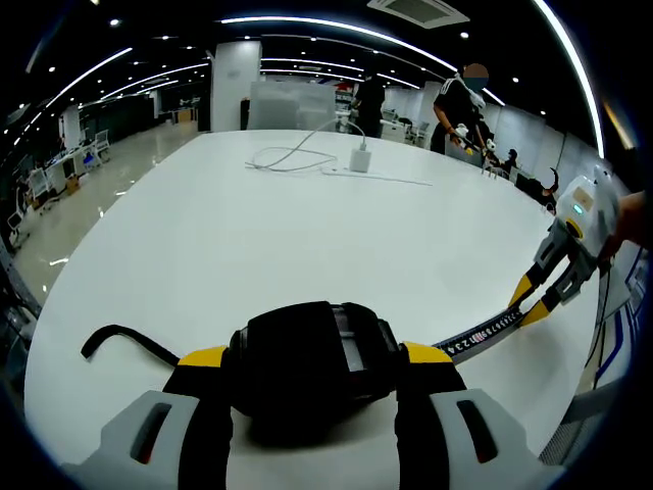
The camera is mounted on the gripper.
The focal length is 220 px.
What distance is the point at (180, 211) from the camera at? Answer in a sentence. The image puts the point at (180, 211) at a depth of 0.275 metres.
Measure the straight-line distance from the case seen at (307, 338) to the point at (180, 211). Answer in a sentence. The case seen at (307, 338) and the point at (180, 211) sit about 0.305 metres from each other.
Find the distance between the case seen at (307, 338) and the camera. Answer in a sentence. The case seen at (307, 338) lies at roughly 0.073 metres from the camera.
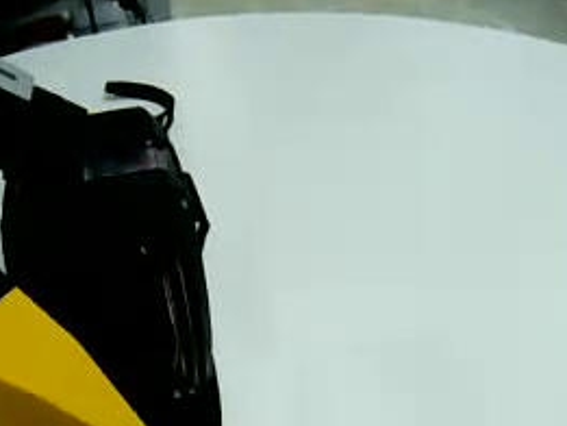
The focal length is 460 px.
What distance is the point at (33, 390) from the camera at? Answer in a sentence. The image puts the point at (33, 390) at a depth of 0.067 metres.
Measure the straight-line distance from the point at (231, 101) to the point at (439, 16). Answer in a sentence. The point at (231, 101) and the point at (439, 16) sit about 3.158 metres from each other.
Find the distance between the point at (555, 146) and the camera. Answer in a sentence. The point at (555, 146) lies at roughly 0.282 metres from the camera.
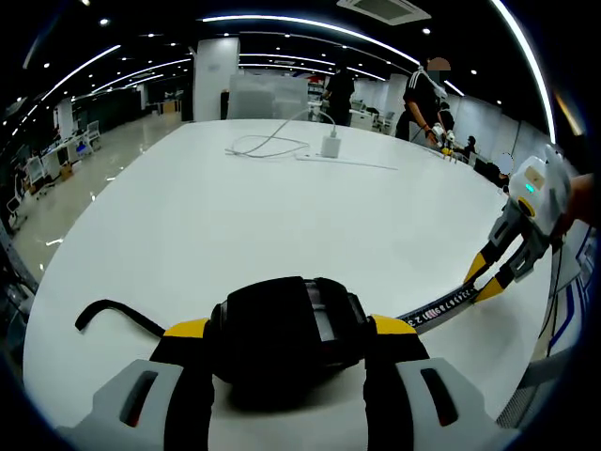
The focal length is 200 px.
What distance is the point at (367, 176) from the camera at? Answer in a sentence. The image puts the point at (367, 176) at a depth of 0.425 metres.
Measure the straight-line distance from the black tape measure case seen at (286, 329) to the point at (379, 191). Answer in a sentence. The black tape measure case seen at (286, 329) and the point at (379, 191) sit about 0.366 metres from each other.
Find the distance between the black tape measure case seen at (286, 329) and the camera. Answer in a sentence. The black tape measure case seen at (286, 329) lies at roughly 0.067 metres from the camera.
